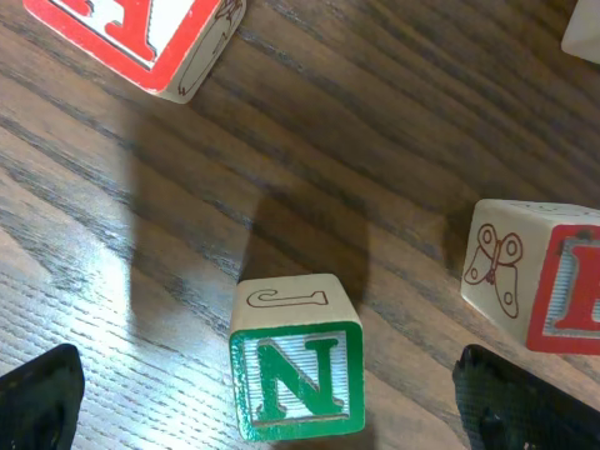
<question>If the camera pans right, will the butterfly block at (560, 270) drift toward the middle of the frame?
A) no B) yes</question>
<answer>B) yes</answer>
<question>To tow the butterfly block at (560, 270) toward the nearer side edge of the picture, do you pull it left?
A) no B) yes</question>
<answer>A) no</answer>
